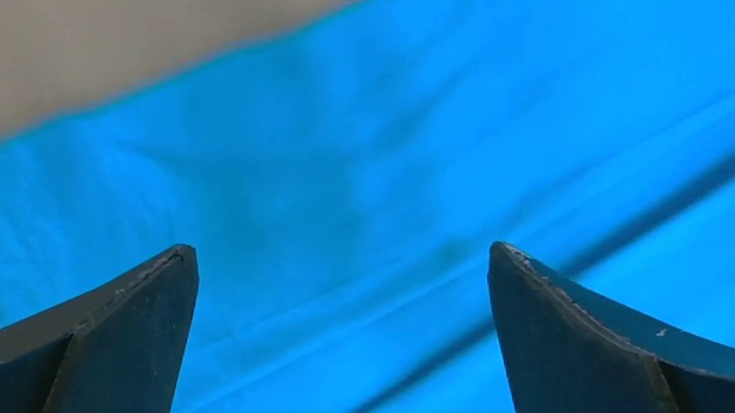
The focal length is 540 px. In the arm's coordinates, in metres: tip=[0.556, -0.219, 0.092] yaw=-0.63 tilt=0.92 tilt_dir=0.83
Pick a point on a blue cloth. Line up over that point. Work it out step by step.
Blue cloth: at (555, 92)
Spot straight below the gripper: (322, 247)
Error right in the picture ≈ 0.092 m
Error up in the picture ≈ 0.059 m
Picture right, in the arm's axes = (cos(yaw), sin(yaw)) = (cos(-0.63), sin(-0.63)) = (0.808, -0.589)
Picture up, in the arm's axes = (-sin(yaw), cos(yaw)) = (0.589, 0.808)
Move = error right · picture right + error up · picture up = 0.092 · (0.808, -0.589) + 0.059 · (0.589, 0.808) = (0.109, -0.007) m
New position = tip + move = (0.556, -0.219) + (0.109, -0.007) = (0.665, -0.226) m
Length of the move = √(0.109² + (-0.007)²) = 0.109 m
Lined up before the move (within 0.02 m)? 0.109 ≥ 0.02, so no
